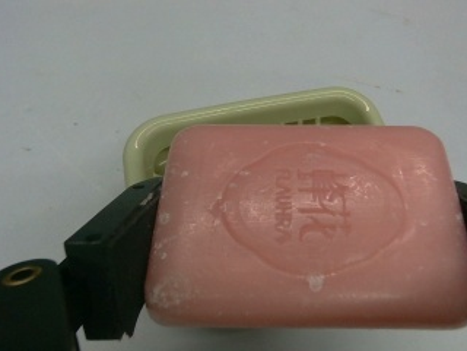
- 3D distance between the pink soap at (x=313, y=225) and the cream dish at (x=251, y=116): 9.8cm.
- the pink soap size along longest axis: 6.6cm.
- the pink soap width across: 4.3cm.
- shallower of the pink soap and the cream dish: The pink soap.
